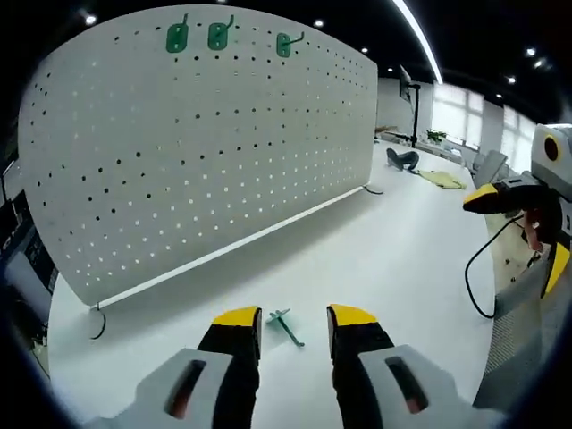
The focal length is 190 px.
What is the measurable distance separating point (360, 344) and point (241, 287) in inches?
7.75

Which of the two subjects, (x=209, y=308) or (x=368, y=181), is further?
(x=368, y=181)

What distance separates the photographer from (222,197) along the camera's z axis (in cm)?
24.7

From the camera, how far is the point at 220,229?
26.5cm

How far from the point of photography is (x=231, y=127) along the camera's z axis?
0.693 ft

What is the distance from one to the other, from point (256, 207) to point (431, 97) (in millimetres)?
6026

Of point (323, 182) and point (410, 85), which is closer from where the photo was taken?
point (323, 182)

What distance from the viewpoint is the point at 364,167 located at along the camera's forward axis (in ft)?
1.558

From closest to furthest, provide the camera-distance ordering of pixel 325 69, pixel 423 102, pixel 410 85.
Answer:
pixel 325 69 < pixel 410 85 < pixel 423 102

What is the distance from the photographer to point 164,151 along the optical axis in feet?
0.553

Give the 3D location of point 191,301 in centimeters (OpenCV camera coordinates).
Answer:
(-12.7, 10.6, 20.2)

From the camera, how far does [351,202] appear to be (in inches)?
17.24

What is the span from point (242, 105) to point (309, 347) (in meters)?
0.293

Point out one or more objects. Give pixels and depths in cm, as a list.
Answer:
- white table (384, 259): 26.8 cm
- green hook (286, 327): 17.2 cm
- pegboard (206, 143): 20.0 cm

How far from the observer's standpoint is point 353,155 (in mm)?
420

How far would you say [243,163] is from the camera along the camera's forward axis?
0.247 meters

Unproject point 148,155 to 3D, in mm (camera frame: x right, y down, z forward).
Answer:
(-158, -71, 157)

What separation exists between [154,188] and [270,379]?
238mm
